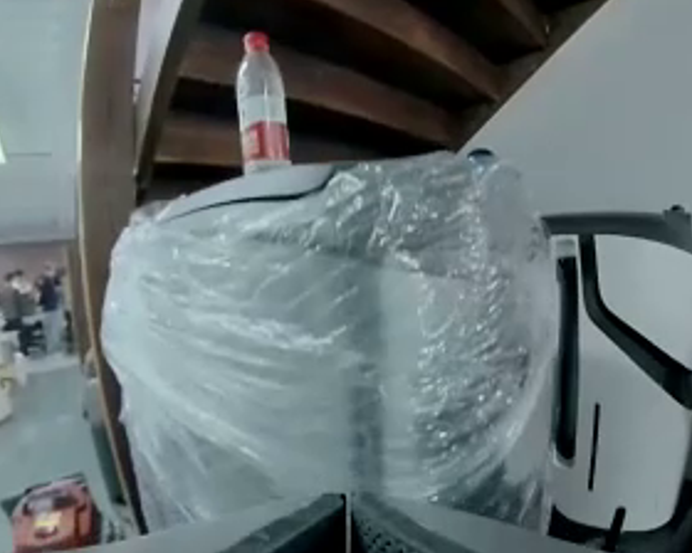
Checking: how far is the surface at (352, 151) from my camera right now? about 139 centimetres
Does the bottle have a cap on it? Yes, the bottle is capped.
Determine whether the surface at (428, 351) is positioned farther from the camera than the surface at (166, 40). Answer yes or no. no
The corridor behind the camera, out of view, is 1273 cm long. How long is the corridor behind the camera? The corridor is 1273 cm long.
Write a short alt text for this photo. A plastic bottle with a red cap stands on a large plastic-wrapped object beneath a wooden staircase.
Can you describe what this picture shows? A wrist or gripper camera view shows a bulky pale object wrapped in clear plastic with a bottle on top, under dark wooden stairs, with a red item on the floor and people in the background at left.
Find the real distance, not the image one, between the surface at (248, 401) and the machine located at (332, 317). about 11 centimetres
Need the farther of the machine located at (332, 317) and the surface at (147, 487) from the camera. the surface at (147, 487)
